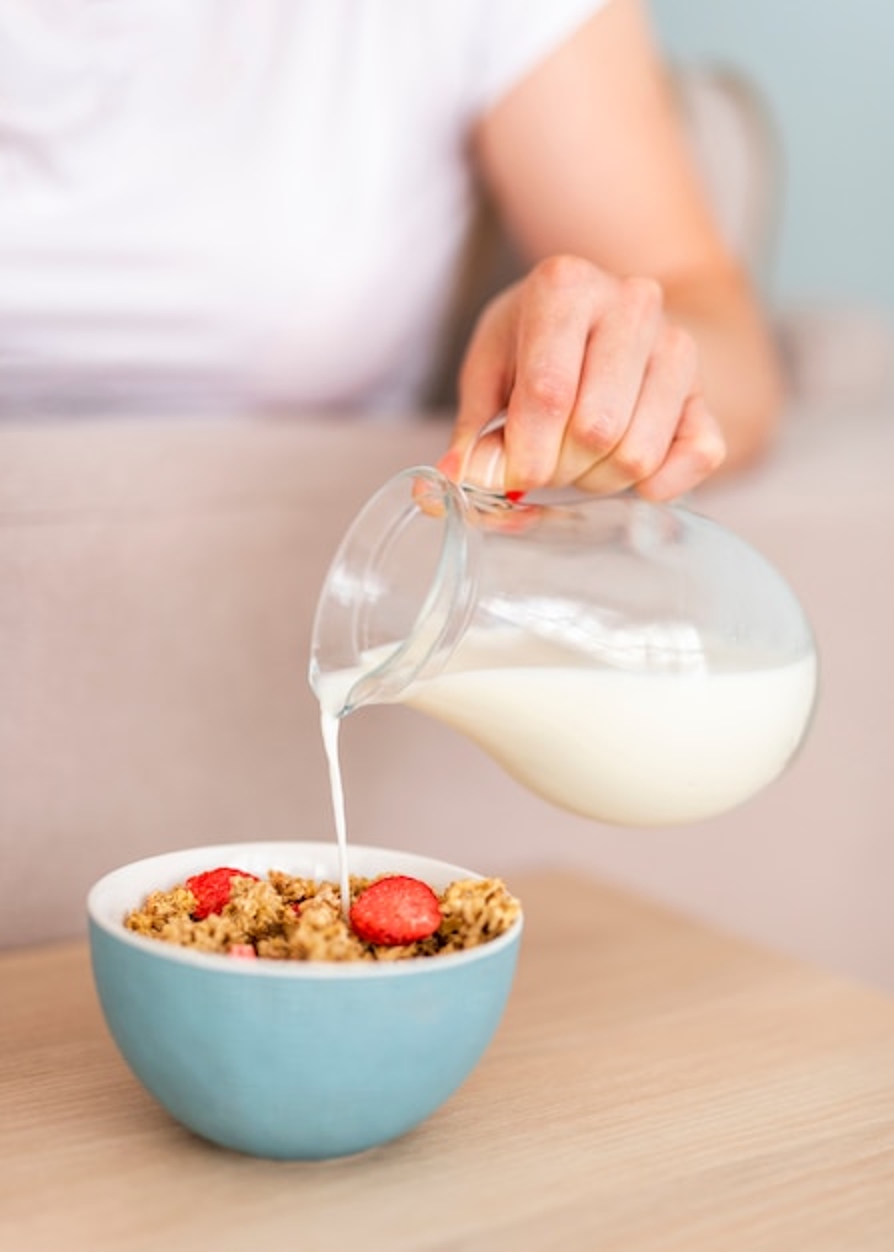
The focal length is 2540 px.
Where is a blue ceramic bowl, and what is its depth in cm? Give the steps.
Position in the image: (293, 1015)
Edge pixels: (97, 987), (485, 1047)
Apparent span = sqrt((485 - 97)^2 + (1047 - 987)^2) = 393 px
Actual span: about 11.6 cm
Depth = focal length * actual span / apparent span = 2540 * 11.6 / 393 = 75.0 cm
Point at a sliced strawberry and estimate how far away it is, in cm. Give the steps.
Position in the image: (395, 911)
Edge pixels: (351, 919), (439, 905)
Apparent span = sqrt((439 - 351)^2 + (919 - 905)^2) = 89 px
Actual span: about 2.7 cm
Depth = focal length * actual span / apparent span = 2540 * 2.7 / 89 = 77.1 cm
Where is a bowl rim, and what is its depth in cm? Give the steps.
Position in the image: (263, 965)
Edge pixels: (87, 897), (519, 933)
Apparent span = sqrt((519 - 87)^2 + (933 - 897)^2) = 433 px
Actual span: about 13.1 cm
Depth = focal length * actual span / apparent span = 2540 * 13.1 / 433 = 76.8 cm
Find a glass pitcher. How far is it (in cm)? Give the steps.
Position in the image: (571, 643)
Edge pixels: (327, 575), (811, 715)
Apparent span = sqrt((811 - 327)^2 + (715 - 575)^2) = 504 px
Actual span: about 17.3 cm
Depth = focal length * actual span / apparent span = 2540 * 17.3 / 504 = 87.2 cm
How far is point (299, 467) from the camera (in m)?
1.093
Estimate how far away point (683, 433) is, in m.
0.925
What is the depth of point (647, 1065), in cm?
88.6
